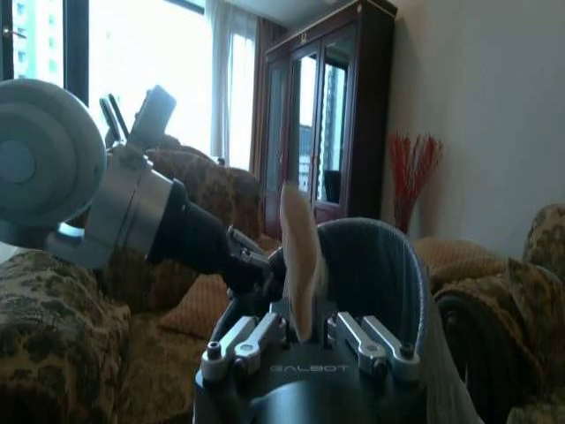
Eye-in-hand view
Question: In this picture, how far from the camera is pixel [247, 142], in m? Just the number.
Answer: 3.6

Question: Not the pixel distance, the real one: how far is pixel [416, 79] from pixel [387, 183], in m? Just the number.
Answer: 0.7

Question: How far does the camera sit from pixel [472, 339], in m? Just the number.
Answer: 1.1

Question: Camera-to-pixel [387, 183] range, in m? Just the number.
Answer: 2.5

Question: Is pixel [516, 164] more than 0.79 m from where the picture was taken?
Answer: yes

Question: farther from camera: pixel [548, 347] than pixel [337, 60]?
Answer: no

